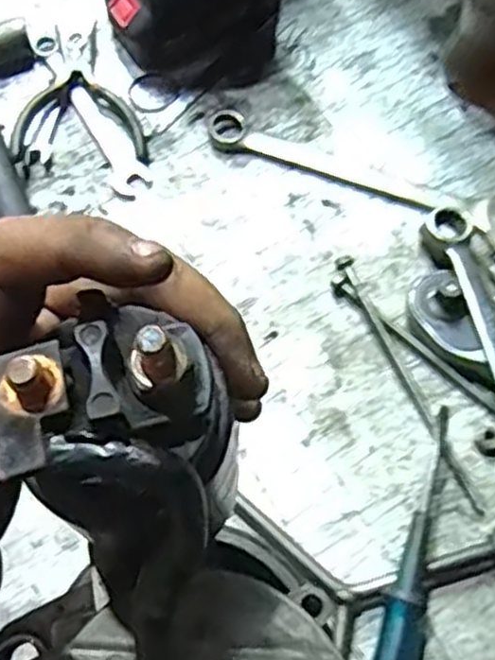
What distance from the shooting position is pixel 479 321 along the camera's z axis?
44.3 cm

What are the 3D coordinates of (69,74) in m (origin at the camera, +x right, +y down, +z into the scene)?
(-0.137, -0.197, 0.550)

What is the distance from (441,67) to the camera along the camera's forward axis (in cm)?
55.3

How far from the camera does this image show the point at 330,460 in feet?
1.444

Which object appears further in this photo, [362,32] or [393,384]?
[362,32]

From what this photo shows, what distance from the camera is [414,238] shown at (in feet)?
1.631

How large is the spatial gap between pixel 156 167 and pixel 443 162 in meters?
0.203

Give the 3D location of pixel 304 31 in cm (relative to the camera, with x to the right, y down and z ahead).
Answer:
(4.5, -23.5, 56.9)

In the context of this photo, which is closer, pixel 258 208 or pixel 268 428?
pixel 268 428

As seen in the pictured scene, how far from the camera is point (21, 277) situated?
164 mm

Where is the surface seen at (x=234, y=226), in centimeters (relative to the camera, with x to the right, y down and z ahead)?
(-0.9, -7.1, 50.3)

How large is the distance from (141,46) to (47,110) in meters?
0.085

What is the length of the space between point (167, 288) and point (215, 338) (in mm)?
18

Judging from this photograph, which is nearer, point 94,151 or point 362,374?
point 362,374

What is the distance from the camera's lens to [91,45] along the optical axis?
562mm

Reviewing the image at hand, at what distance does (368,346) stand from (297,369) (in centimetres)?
4.6

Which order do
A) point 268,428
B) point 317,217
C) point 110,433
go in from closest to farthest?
point 110,433, point 268,428, point 317,217

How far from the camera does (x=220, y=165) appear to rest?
52.4 cm

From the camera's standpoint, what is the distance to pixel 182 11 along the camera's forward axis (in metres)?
0.527

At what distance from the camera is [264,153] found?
0.521 m

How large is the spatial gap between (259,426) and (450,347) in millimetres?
121

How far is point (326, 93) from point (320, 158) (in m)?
0.063

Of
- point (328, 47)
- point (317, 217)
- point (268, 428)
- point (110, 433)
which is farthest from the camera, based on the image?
point (328, 47)
